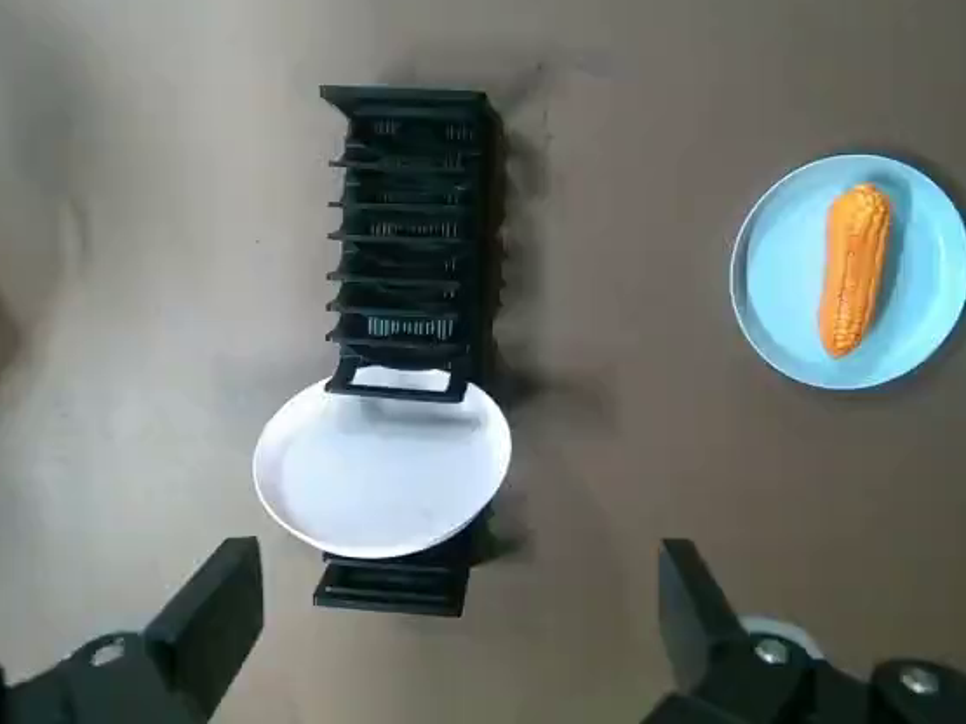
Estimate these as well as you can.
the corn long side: 0.13 meters
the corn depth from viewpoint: 0.50 meters
